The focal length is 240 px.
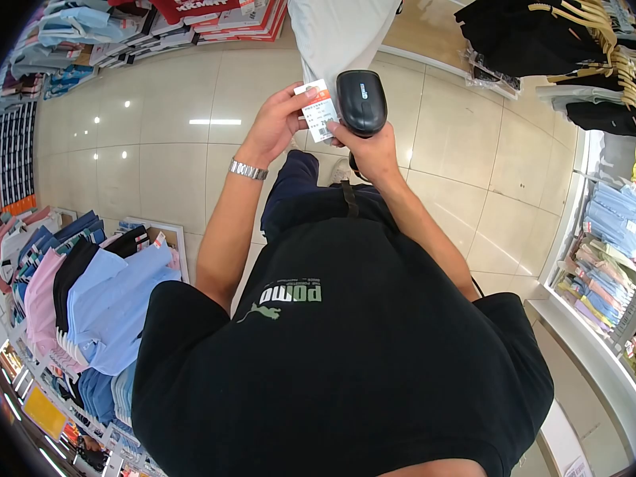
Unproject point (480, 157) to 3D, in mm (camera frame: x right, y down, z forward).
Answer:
(959, -490, 1162)

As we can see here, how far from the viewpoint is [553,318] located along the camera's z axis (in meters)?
1.128

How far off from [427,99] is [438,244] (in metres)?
1.131

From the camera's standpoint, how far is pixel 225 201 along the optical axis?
0.346 metres

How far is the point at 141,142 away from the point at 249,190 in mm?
1439

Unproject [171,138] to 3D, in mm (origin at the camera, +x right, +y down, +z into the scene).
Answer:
(-897, -595, 1189)

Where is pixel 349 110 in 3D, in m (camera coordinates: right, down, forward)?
(0.039, -0.168, 0.286)

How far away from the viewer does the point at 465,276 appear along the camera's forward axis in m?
0.363

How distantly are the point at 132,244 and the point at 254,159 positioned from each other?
0.999 m

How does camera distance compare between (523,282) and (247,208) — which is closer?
(247,208)

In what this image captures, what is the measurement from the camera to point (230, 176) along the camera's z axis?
0.339m

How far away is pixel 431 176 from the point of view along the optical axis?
48.75 inches

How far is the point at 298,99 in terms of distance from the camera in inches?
11.62

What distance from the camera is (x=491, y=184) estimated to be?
1216 millimetres

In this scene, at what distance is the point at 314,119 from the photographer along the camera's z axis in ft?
1.073

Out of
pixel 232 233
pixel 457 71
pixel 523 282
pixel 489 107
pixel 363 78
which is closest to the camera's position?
pixel 363 78

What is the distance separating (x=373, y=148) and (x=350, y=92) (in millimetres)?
85

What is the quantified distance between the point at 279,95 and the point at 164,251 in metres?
1.097

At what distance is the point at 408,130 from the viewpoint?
3.832 ft

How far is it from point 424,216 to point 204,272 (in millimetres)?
354

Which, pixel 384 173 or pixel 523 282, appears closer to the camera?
pixel 384 173

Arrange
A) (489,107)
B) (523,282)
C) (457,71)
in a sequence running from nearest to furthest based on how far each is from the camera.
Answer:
(457,71)
(489,107)
(523,282)

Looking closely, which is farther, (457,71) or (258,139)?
(457,71)
